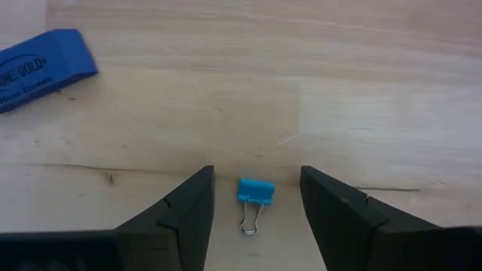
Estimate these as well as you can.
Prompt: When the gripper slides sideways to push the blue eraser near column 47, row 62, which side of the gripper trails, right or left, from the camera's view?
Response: right

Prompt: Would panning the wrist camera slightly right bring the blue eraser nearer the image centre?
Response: no

